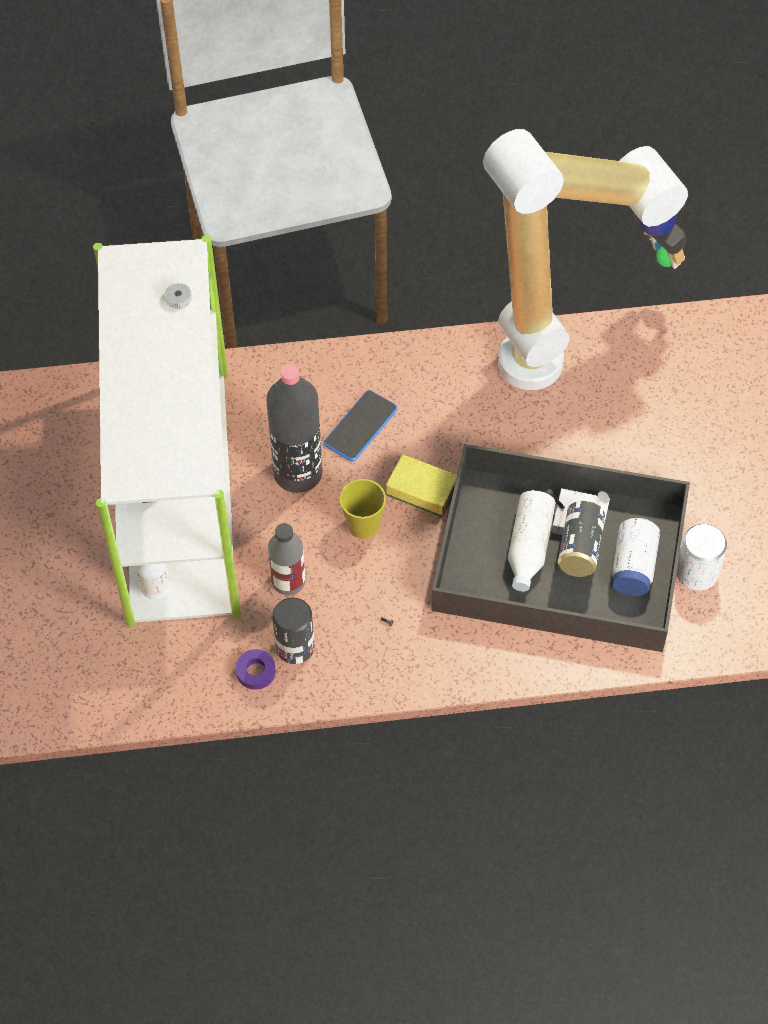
As the crow flies, the jar at <635, 556> to the can at <581, 538> is 10 centimetres.
The distance from the surface at <129, 51> to the surface at <461, 617> is 257 centimetres.
The image puts the jar at <635, 556> at a depth of 336 centimetres.
The distance between the lens and the surface at <697, 587> is 339 centimetres.
Along the camera's viewing axis, the can at <581, 538> is 334 centimetres out.
Relative to the camera, the phone at <360, 425> sits at a depth of 358 centimetres.
